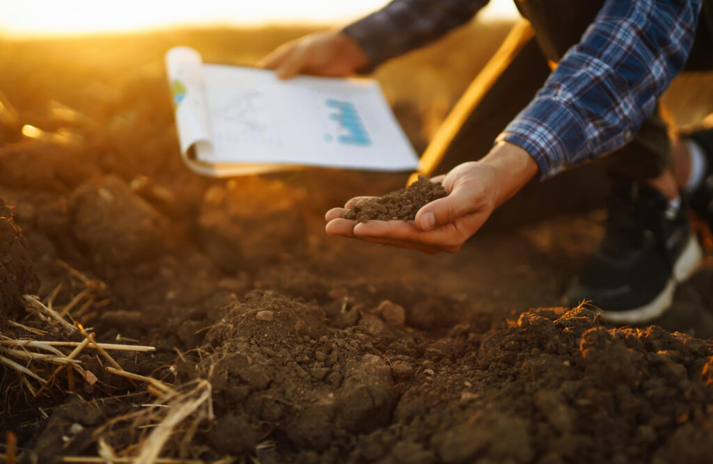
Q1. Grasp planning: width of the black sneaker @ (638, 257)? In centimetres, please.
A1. 9.2 cm

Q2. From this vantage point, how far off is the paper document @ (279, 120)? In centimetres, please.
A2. 68.7 cm

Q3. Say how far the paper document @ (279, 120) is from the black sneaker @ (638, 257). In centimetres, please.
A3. 40.1 cm

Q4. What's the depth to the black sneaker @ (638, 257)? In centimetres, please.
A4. 61.7 cm

